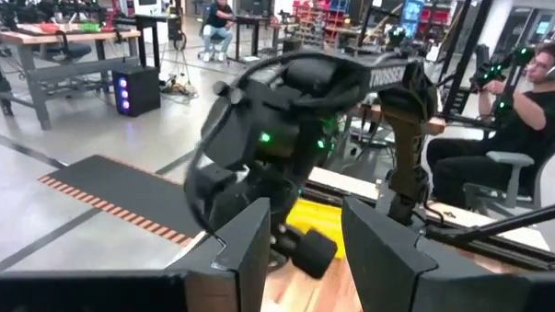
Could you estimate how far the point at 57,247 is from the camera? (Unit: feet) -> Looks like 5.7 feet.
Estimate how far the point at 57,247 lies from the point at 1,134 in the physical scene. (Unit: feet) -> It's about 6.4 feet.
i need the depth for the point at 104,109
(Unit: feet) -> Around 12.4 feet.
